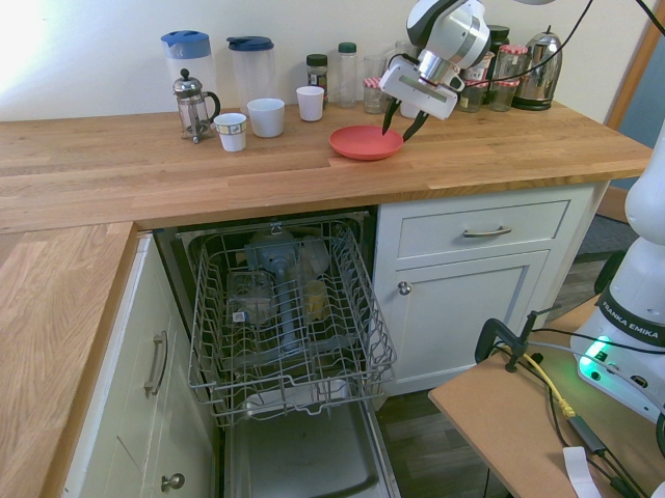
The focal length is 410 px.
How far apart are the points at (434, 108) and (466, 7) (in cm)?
22.7
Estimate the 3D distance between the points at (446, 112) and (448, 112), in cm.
0.5
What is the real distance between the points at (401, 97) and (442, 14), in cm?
24.1
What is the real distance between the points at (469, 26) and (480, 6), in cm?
9.4
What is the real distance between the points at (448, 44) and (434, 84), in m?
0.152
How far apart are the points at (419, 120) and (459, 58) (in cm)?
21.1
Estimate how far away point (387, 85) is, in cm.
98.1
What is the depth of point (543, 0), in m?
0.668
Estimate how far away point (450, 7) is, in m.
0.757
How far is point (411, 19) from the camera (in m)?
0.827
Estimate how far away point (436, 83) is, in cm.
98.4
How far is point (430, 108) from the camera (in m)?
1.027
